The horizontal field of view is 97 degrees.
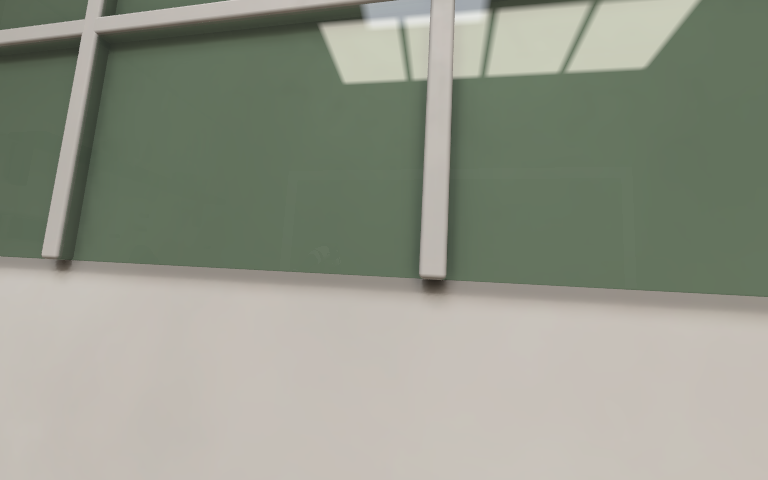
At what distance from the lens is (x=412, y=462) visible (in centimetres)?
19.3

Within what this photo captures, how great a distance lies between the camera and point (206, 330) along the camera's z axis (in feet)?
0.756

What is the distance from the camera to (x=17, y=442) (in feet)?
0.815

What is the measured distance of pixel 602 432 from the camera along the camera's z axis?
177 mm

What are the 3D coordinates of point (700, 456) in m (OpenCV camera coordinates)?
(0.156, 0.107, 0.167)

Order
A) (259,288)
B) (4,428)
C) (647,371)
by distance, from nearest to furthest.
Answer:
1. (647,371)
2. (259,288)
3. (4,428)

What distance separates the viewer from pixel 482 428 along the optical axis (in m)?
0.188

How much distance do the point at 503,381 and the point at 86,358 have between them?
0.289 meters

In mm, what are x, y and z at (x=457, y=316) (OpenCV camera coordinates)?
(43, 45, 199)

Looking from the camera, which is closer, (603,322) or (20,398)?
(603,322)

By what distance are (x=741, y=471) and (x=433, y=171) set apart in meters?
0.212

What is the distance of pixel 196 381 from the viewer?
0.227 metres

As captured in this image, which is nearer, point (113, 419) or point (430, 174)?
point (430, 174)

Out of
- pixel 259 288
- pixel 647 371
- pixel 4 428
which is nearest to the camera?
pixel 647 371

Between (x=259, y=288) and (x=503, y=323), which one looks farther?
(x=259, y=288)

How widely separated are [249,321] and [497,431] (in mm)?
165

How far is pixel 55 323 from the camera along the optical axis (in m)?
0.256

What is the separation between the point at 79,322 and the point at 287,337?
0.168 metres

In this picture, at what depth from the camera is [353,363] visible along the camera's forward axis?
208mm

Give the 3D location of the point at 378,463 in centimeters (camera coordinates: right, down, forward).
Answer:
(-0.3, 13.0, 19.7)

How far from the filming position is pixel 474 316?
19.7cm

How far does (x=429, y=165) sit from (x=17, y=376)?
13.50 inches

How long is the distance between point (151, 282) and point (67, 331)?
0.079 m
